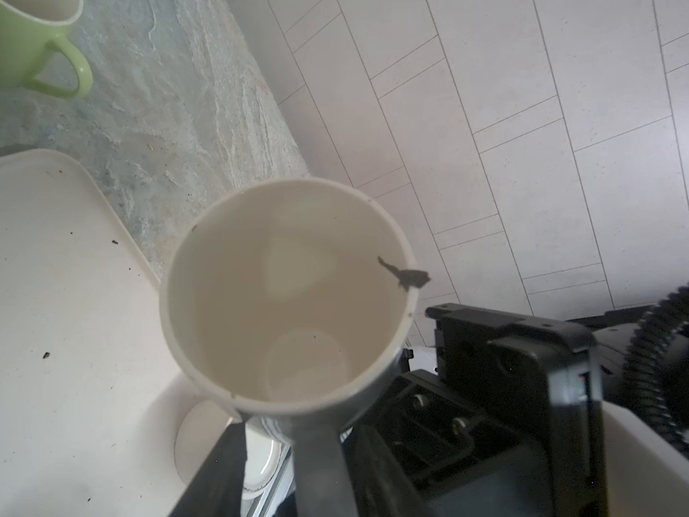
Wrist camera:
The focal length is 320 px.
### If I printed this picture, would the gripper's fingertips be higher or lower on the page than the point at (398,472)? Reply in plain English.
The gripper's fingertips are higher in the picture.

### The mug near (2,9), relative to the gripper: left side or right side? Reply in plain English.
The lateral correction needed for the mug near (2,9) is to the left.

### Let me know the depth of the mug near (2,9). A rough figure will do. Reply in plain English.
The camera sees the mug near (2,9) at a depth of 22 centimeters.

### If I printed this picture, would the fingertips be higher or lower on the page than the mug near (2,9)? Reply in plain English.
In the picture, the fingertips appear lower than the mug near (2,9).

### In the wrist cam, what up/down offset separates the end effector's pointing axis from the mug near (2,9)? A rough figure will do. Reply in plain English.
In the gripper's frame, the mug near (2,9) sits relative to its pointing line, up or down, at 13 centimeters up.

